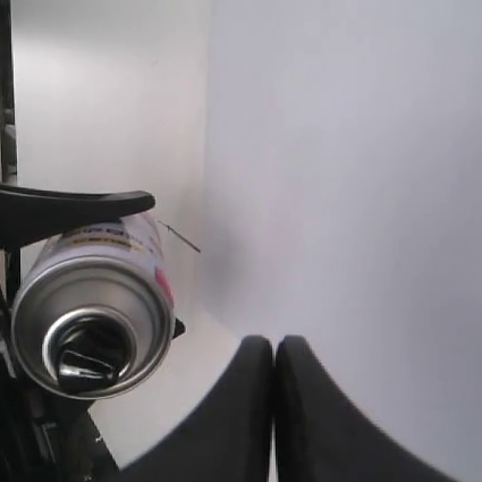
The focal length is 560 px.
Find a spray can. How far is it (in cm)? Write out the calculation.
Pixel: (93, 320)
Edges: (11, 329), (172, 295)
Size in the image = sqrt((172 - 11)**2 + (329 - 295)**2) = 165 px
Actual size ~ 5.9 cm
Distance from the camera = focal length * actual size / size in the image = 560 * 5.9 / 165 = 20.0 cm
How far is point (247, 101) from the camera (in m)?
0.309
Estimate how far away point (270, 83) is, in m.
0.291
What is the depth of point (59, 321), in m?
0.198
